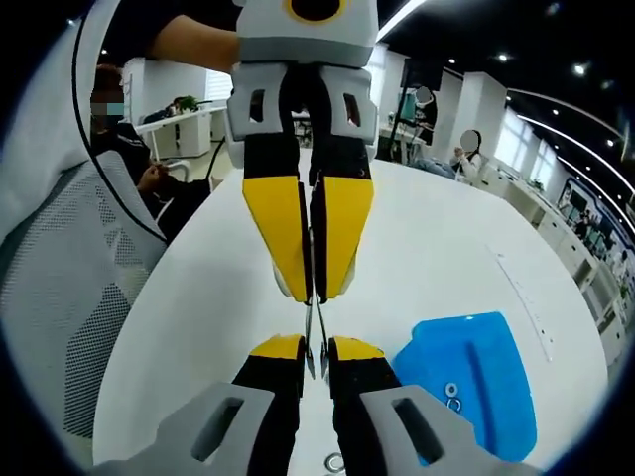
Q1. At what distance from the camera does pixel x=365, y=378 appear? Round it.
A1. 0.07 m

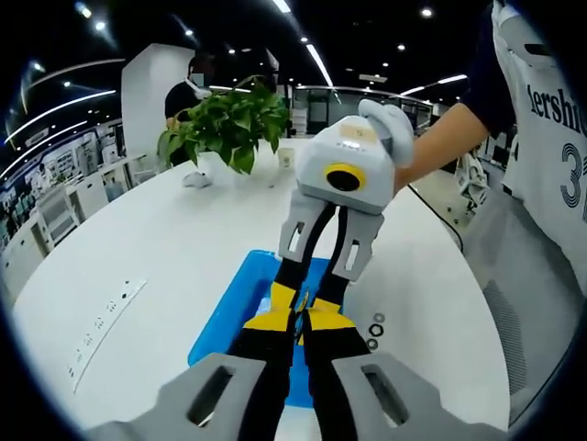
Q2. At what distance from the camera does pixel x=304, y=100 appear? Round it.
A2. 5.40 m

